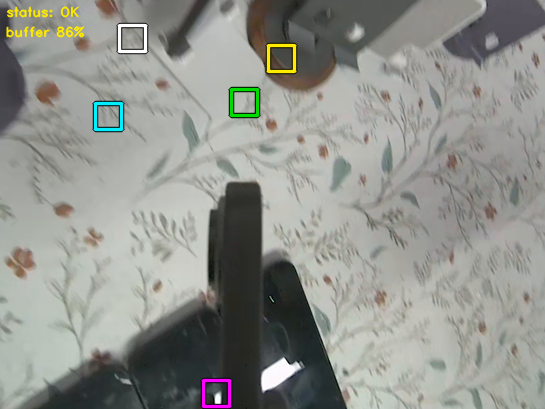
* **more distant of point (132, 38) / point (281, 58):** Point (281, 58)
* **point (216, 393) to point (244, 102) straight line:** 8.3 in
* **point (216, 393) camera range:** 12.7 in
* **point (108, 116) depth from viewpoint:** 11.7 in
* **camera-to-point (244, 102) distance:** 13.8 in
